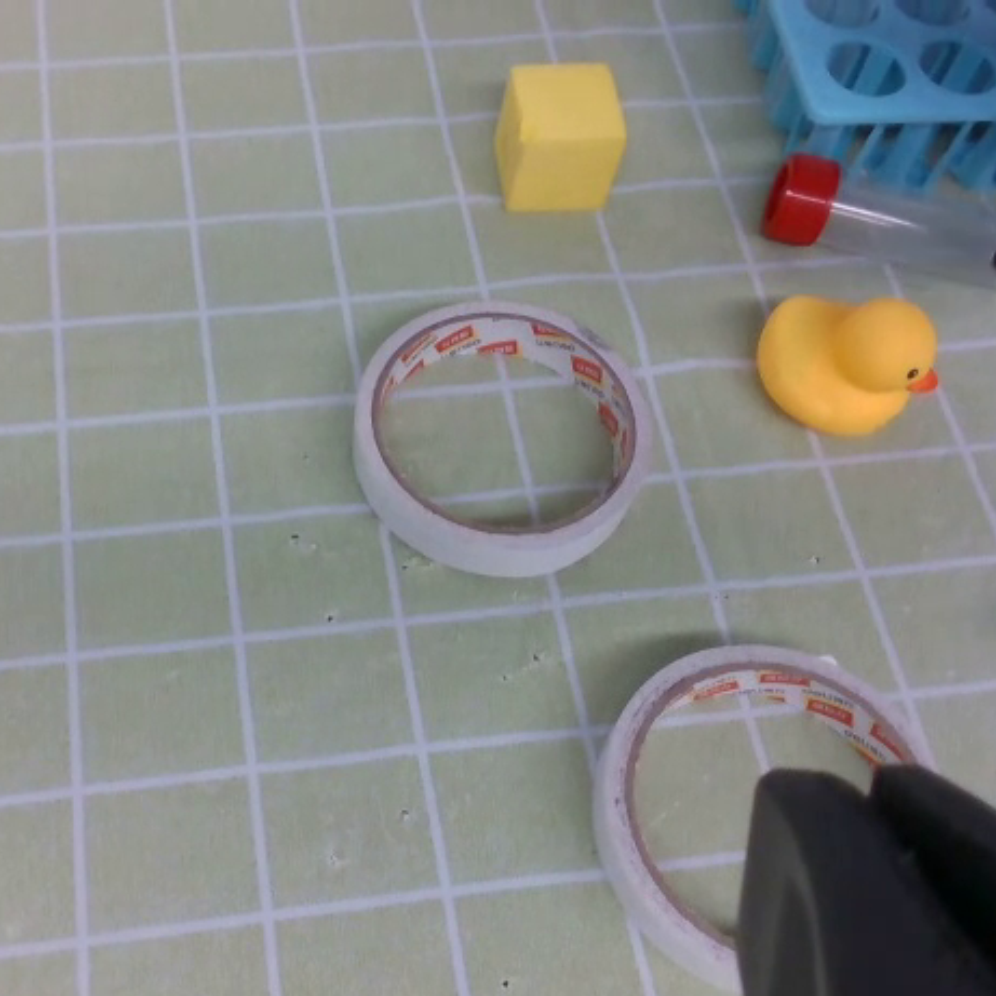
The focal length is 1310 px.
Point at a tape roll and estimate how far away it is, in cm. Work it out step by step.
Position in the image: (476, 329)
Edges: (357, 412), (648, 467)
Apparent size = √((648 − 357)² + (467 − 412)²) = 296 px
Actual size ≈ 9.9 cm
Distance from the camera = focal length × actual size ÷ apparent size = 1310 × 9.9 ÷ 296 = 43.8 cm
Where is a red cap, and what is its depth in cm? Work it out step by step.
Position in the image: (804, 193)
Edges: (771, 189), (830, 209)
Apparent size = √((830 − 771)² + (209 − 189)²) = 62 px
Actual size ≈ 2.5 cm
Distance from the camera = focal length × actual size ÷ apparent size = 1310 × 2.5 ÷ 62 = 52.8 cm
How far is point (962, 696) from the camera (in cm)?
42.6
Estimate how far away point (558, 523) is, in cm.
42.9
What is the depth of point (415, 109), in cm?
54.9
